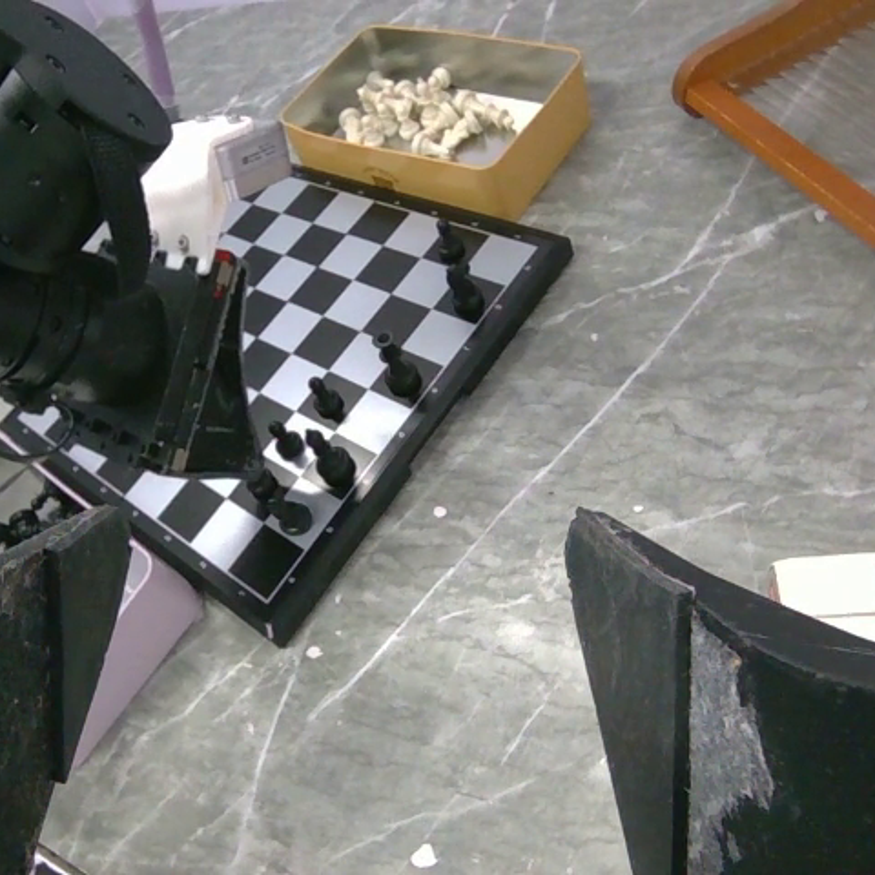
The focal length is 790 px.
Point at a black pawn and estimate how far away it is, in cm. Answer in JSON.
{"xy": [336, 465], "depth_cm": 41.7}
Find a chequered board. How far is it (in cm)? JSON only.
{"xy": [330, 237], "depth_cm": 52.9}
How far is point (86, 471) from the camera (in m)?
0.49
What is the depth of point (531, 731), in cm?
33.7
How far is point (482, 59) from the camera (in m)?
0.56
